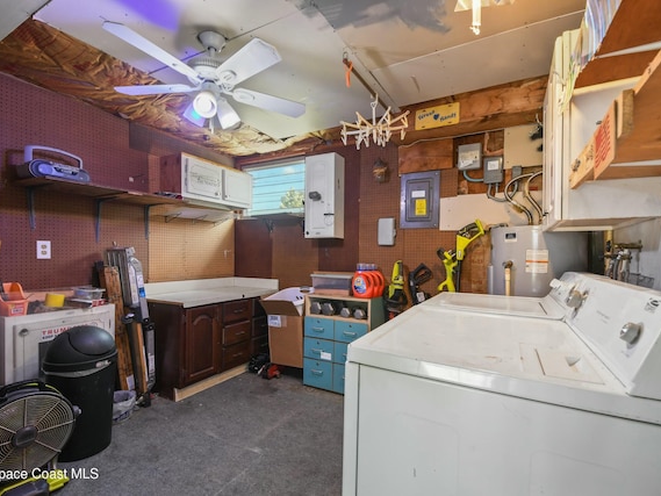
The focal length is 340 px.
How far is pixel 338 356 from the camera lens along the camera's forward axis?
3.11m

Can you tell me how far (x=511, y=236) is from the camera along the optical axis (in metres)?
2.36

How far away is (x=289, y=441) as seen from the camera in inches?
90.3

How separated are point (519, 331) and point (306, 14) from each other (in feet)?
5.99

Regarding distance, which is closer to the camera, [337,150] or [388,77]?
[388,77]

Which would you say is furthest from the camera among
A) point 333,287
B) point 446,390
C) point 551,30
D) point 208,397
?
point 333,287

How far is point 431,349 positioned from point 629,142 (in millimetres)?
742

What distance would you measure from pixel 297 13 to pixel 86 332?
2.26 meters

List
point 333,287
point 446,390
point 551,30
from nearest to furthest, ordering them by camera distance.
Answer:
1. point 446,390
2. point 551,30
3. point 333,287

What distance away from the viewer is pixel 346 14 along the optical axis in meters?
1.76

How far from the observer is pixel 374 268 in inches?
134

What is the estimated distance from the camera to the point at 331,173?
3.47 m

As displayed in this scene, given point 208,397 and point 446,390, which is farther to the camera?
point 208,397

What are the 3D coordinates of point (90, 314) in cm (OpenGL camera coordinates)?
(-177, -49, -240)

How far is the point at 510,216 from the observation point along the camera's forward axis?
2.92 m

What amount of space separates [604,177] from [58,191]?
3456 millimetres

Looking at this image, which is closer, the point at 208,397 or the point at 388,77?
the point at 388,77

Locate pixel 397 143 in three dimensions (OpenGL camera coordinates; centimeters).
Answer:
(65, 102, -333)

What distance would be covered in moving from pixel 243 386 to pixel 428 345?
2620 millimetres

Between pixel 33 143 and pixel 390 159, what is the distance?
3065 mm

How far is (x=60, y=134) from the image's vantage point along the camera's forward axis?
2.65m

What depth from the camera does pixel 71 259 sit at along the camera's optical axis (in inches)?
108

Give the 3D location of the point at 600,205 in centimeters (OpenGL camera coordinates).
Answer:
(105, 17, -137)
